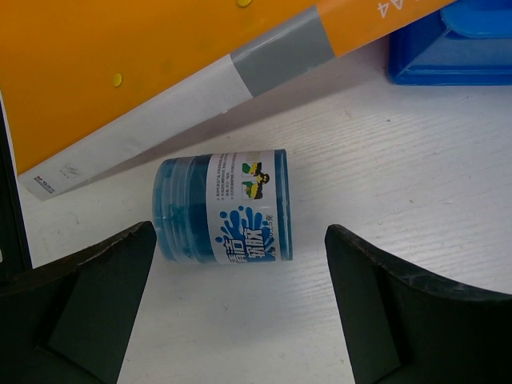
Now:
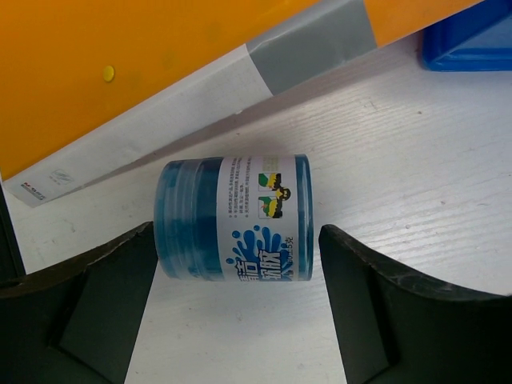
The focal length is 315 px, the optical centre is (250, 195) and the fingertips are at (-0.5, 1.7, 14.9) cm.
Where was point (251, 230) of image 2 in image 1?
[236, 210]
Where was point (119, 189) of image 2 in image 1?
[121, 185]
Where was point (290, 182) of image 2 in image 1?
[269, 170]
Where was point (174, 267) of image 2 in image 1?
[170, 248]
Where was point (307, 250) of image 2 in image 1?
[287, 231]
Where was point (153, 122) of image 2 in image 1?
[152, 120]
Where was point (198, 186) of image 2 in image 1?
[191, 176]
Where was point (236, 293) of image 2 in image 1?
[222, 282]
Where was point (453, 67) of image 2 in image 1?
[414, 81]
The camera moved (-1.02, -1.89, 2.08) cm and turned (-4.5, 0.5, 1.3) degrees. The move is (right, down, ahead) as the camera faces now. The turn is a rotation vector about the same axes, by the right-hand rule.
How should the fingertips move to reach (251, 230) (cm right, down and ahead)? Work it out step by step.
In image 1: (236, 210)
Lens distortion: small
Without the rotation = (236, 210) rotated by (4.5, -0.5, -1.3) degrees = (233, 186)
Shift in y = 186 - 230 = -44 px
Pixels from centre = 186 - 195 = -9 px
Depth = (focal length × move down - pixels from centre × move ahead) / shift = (315 × (-1.89) - (-9) × 2.08) / (-44) = (-595.35 - (-18.72)) / (-44) = -576.63 / (-44) = 13.1 cm
Right of the camera = (x - centre x) × depth / focal length = (251 - 250) × 13.1 / 315 = 0.0 cm
Down from the camera = (y - centre y) × depth / focal length = (230 - 195) × 13.1 / 315 = 1.5 cm
From the fingertips = (right, down, depth) - fingertips = (0.0, 1.5, 13.1) - (-0.5, 1.7, 14.9) = (0.5, -0.2, -1.8) cm
Is that point where the fingertips would close? maybe
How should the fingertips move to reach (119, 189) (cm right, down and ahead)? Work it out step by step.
In image 1: (121, 185)
Lens distortion: small
Without the rotation = (121, 185) rotated by (4.5, -0.5, -1.3) degrees = (117, 163)
Shift in y = 163 - 189 = -26 px
Pixels from centre = 163 - 195 = -32 px
Depth = (focal length × move down - pixels from centre × move ahead) / shift = (315 × (-1.89) - (-32) × 2.08) / (-26) = (-595.35 - (-66.56)) / (-26) = -528.79 / (-26) = 20.3 cm
Right of the camera = (x - centre x) × depth / focal length = (119 - 250) × 20.3 / 315 = -8.4 cm
Down from the camera = (y - centre y) × depth / focal length = (189 - 195) × 20.3 / 315 = -0.4 cm
From the fingertips = (right, down, depth) - fingertips = (-8.4, -0.4, 20.3) - (-0.5, 1.7, 14.9) = (-7.9, -2.1, 5.4) cm
Is that point where the fingertips would close? no
